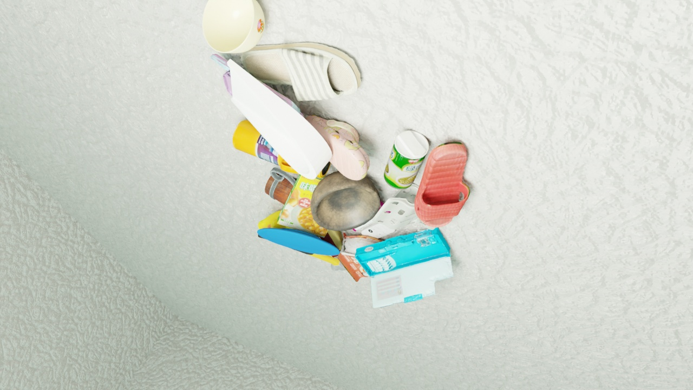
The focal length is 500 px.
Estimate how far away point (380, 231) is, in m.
1.306
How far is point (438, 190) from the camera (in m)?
0.970
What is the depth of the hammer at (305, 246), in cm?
147.8
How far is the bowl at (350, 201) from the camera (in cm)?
115.8
